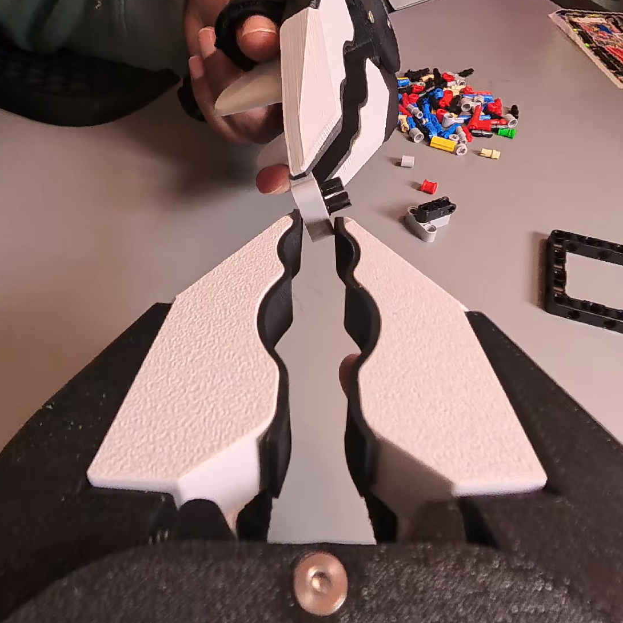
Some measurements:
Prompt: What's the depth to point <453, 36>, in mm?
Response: 420 mm.

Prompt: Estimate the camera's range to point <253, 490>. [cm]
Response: 8 cm.

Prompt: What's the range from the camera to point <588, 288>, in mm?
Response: 234 mm.

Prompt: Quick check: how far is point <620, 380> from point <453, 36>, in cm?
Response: 37 cm.

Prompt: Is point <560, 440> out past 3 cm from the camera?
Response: Yes.

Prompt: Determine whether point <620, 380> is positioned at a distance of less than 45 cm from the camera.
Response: Yes.

